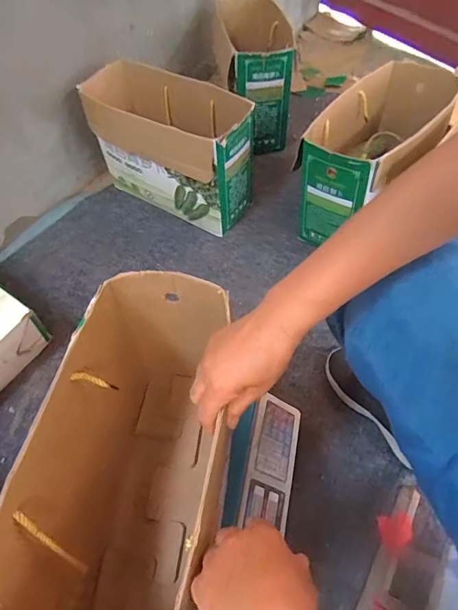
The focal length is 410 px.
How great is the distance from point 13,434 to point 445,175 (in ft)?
2.55

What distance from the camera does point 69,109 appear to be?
95.7 cm

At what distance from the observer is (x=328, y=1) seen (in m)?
1.55

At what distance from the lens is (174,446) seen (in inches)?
24.10

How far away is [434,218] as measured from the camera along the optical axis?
0.30 m

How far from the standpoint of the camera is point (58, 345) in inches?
32.82

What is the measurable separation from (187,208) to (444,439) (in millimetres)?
746

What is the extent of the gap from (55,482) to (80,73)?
0.87 metres

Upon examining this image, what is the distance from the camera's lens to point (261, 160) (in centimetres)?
108.9

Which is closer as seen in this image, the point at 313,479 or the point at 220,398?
the point at 220,398

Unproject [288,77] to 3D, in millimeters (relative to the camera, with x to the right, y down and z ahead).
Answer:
(146, -556, 1000)

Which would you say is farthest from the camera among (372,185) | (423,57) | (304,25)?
(304,25)

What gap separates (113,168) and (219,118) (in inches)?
12.41

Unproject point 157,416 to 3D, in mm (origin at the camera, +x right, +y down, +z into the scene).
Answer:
(-109, 170, 626)

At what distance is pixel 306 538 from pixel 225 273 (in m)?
0.52

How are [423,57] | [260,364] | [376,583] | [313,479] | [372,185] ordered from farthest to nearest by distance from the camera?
[423,57]
[372,185]
[313,479]
[376,583]
[260,364]

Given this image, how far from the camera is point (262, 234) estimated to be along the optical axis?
98.7 cm

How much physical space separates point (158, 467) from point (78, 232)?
2.060 feet

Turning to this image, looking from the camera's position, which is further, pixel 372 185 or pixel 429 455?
pixel 372 185

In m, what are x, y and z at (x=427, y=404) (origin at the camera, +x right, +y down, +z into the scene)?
(0.186, 0.093, 0.384)

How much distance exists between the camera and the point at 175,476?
59.1 centimetres

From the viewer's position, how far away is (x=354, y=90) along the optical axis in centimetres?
86.9

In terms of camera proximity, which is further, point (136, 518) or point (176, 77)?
point (176, 77)
